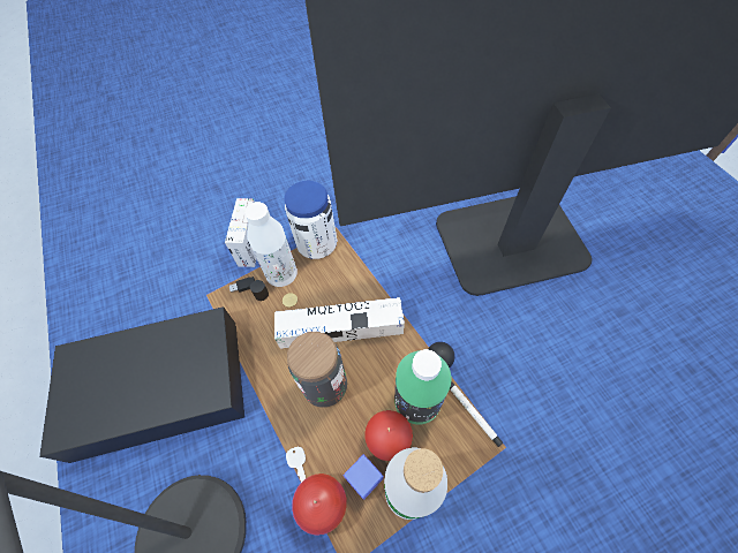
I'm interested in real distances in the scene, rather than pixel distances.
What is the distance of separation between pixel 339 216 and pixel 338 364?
18.7 centimetres

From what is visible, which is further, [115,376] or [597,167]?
[597,167]

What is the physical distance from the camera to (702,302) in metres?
0.640

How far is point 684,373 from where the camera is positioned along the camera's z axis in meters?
0.586

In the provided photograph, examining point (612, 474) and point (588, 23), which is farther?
point (612, 474)

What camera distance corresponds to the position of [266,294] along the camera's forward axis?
2.178 ft

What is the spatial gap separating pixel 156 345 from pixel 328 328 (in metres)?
0.232

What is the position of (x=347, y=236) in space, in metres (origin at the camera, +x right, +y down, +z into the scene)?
(-0.037, -0.069, 0.726)

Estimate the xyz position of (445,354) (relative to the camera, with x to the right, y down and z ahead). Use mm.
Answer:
(104, 105, 570)

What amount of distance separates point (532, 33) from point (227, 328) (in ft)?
1.647

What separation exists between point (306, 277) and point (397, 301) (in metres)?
0.165

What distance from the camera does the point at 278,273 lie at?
2.116 feet

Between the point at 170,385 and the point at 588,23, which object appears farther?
the point at 170,385

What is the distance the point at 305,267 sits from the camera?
696 mm

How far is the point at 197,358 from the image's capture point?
1.833 ft

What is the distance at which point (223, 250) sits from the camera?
0.720m

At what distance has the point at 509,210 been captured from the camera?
2.400ft
